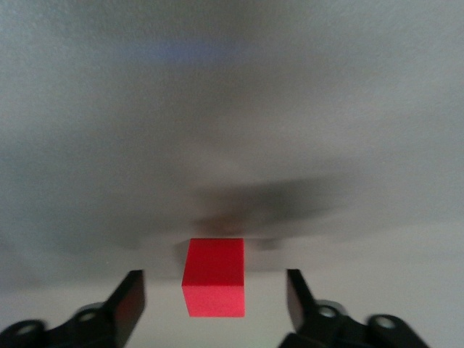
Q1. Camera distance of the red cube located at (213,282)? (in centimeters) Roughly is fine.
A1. The depth of the red cube located at (213,282) is 16 centimeters.

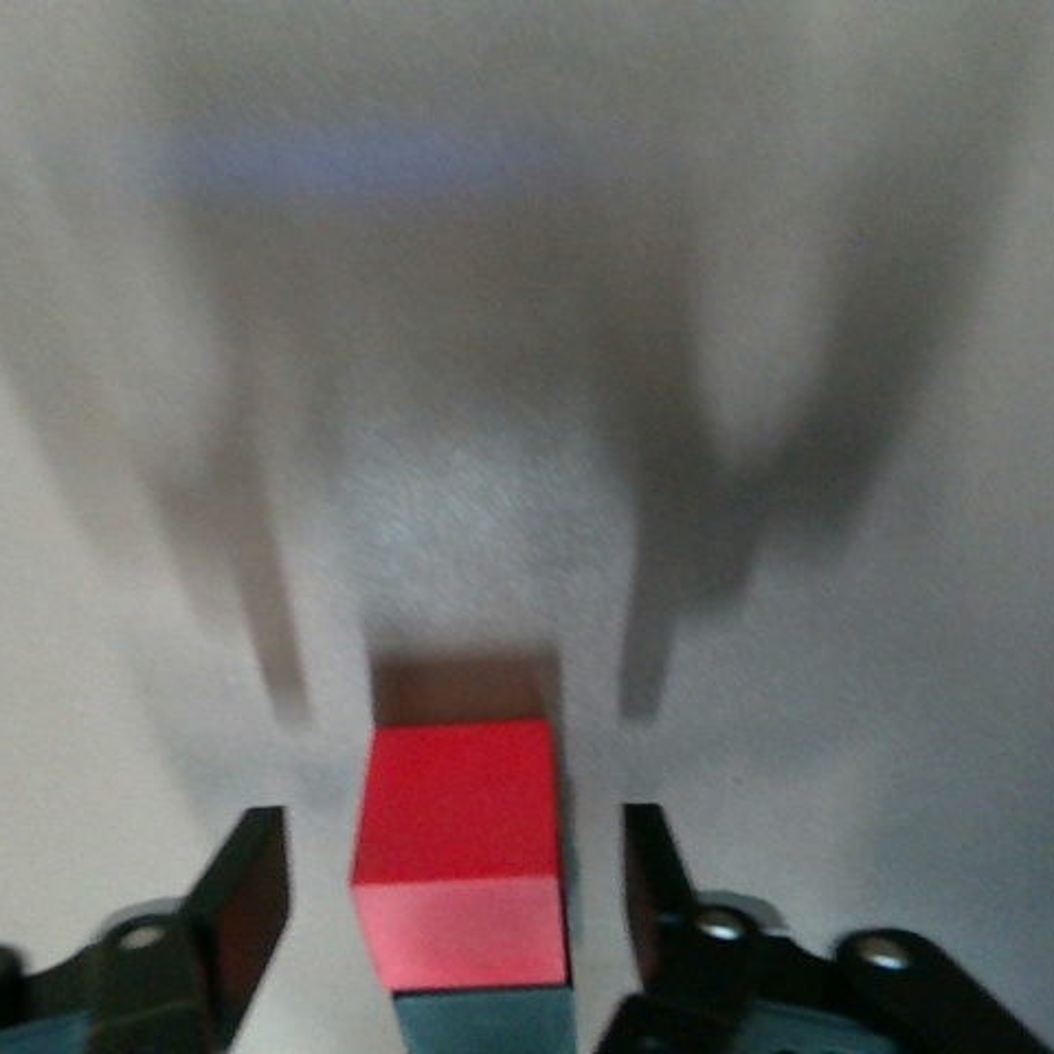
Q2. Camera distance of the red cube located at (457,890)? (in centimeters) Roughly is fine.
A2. The depth of the red cube located at (457,890) is 14 centimeters.

